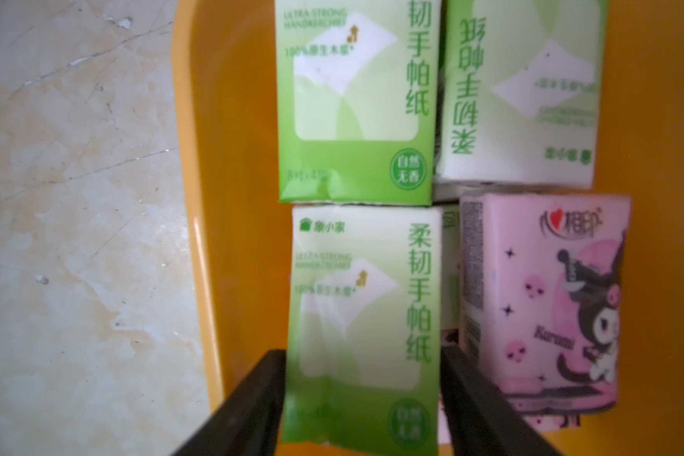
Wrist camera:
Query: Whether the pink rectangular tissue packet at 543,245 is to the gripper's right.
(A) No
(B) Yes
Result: B
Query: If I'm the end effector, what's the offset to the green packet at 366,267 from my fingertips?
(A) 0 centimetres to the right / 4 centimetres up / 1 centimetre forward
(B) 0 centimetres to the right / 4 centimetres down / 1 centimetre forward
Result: A
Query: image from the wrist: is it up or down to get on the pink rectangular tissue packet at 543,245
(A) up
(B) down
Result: A
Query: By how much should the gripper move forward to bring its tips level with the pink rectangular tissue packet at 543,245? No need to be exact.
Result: 1 centimetre
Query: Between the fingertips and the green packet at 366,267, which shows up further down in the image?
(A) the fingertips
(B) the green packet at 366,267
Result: A
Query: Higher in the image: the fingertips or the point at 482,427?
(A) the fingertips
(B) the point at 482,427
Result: A
